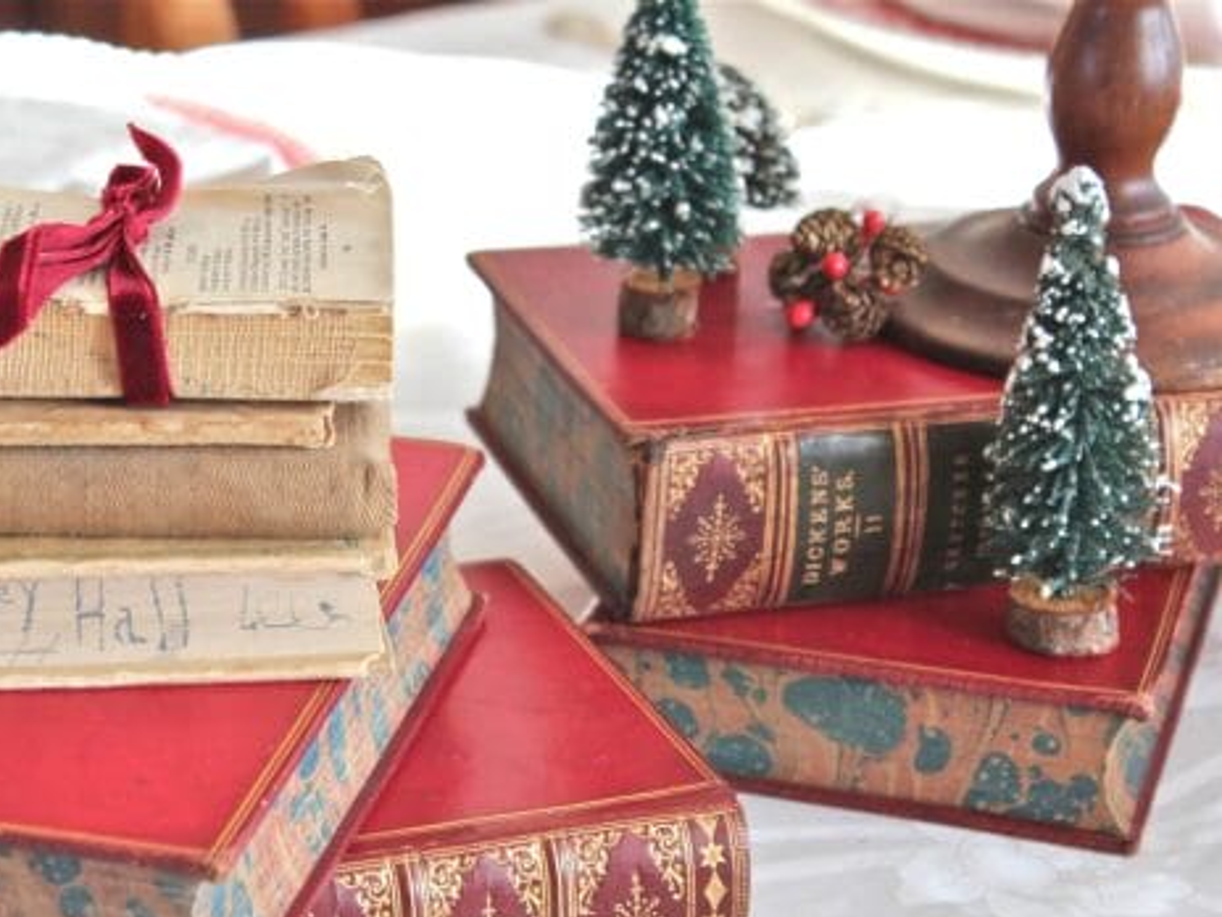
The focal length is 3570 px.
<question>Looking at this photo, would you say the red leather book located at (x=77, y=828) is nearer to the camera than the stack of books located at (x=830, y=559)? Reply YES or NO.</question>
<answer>YES.</answer>
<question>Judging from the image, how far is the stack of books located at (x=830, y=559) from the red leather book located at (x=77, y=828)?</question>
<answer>That's roughly 24.8 cm.</answer>
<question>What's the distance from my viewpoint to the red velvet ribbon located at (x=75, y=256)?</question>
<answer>The camera is 83.4 cm from the red velvet ribbon located at (x=75, y=256).</answer>
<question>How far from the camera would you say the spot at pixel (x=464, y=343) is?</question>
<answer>117.3 cm, roughly.</answer>
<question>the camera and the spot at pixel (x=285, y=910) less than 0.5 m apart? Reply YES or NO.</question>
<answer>NO.</answer>
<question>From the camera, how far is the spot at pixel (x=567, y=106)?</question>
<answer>129.3 cm from the camera.</answer>
